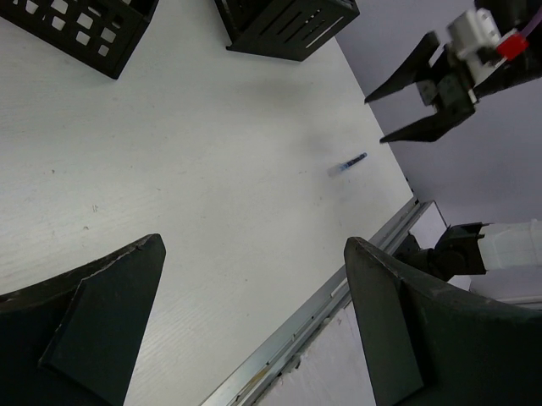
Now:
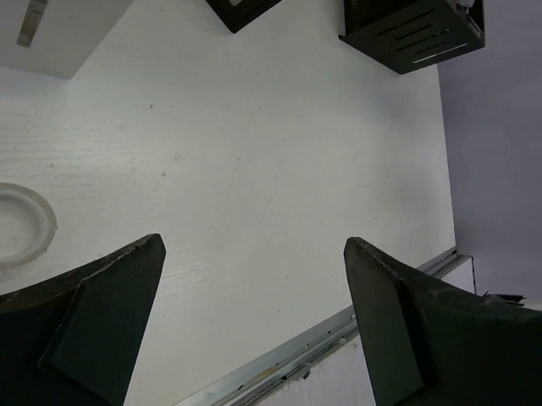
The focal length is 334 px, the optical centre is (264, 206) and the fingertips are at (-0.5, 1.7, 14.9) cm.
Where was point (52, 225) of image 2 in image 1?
out of view
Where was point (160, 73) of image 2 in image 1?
[52, 138]
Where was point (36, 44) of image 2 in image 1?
out of view
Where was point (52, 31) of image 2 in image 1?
out of view
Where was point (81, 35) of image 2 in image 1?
out of view
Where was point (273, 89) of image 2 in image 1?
[174, 115]
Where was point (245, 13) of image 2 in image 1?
[117, 58]
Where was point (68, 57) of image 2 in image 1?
out of view
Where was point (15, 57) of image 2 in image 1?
out of view
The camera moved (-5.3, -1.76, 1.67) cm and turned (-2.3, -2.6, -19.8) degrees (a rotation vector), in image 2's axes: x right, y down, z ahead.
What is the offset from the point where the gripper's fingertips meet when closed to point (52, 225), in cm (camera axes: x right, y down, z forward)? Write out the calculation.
Match in image 1: out of view, so can't triangulate
Estimated depth ≈ 20.9 cm
Right of the camera ≈ -13.5 cm
Down from the camera ≈ 1.2 cm
Offset = (right, down, depth) - fingertips = (-13.5, 1.2, 20.9) - (-0.5, 1.7, 14.9) = (-13.0, -0.5, 6.0) cm
Would closing now pinch that exact spot? no
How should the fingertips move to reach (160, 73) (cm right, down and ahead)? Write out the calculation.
Match in image 1: (52, 138)
Lens distortion: small
Without the rotation = (52, 138) rotated by (2.3, 2.6, 19.8) degrees = (107, 61)
Disparity in x = 107 - 160 = -53 px
Pixels from centre = 107 - 264 = -157 px
Depth = (focal length * move right - pixels from centre * move ahead) / disparity = (334 * (-5.3) - (-157) * 1.67) / (-53) = (-1770.2 - (-262.19)) / (-53) = -1508.01 / (-53) = 28.5 cm
Right of the camera ≈ -9.0 cm
Down from the camera ≈ -11.5 cm
Offset = (right, down, depth) - fingertips = (-9.0, -11.5, 28.5) - (-0.5, 1.7, 14.9) = (-8.5, -13.2, 13.6) cm
Would closing now pinch that exact spot? no
